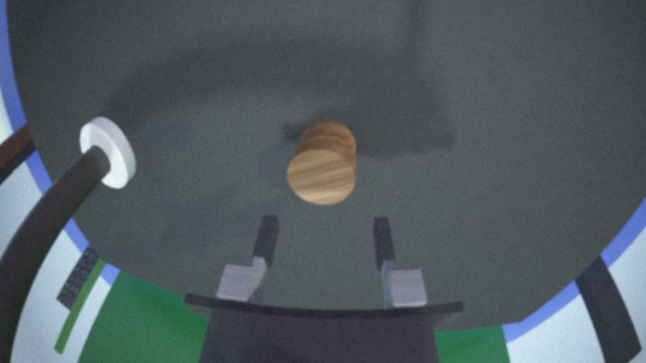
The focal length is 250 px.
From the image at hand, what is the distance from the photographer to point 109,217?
1.061 ft

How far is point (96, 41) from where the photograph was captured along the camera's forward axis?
15.0 centimetres

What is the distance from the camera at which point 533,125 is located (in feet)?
0.526

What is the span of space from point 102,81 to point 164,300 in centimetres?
57.6

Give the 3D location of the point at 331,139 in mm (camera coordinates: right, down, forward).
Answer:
(6, -27, 164)

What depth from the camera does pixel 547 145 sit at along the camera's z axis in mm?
168

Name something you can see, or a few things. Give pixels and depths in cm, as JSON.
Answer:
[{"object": "cylinder", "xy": [323, 163], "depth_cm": 15.9}]

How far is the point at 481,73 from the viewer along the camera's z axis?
0.479 ft

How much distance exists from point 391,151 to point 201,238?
263 mm

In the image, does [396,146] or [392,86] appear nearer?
[392,86]

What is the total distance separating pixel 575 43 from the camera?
106 mm

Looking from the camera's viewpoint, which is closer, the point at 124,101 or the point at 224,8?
the point at 224,8

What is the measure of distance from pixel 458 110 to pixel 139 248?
515 millimetres

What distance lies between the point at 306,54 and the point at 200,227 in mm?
244

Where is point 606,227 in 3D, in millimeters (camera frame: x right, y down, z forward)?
(476, 80, 219)

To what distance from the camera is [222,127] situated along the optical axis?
20.0 centimetres

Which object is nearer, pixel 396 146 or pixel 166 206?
pixel 396 146

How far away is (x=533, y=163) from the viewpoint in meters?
0.182
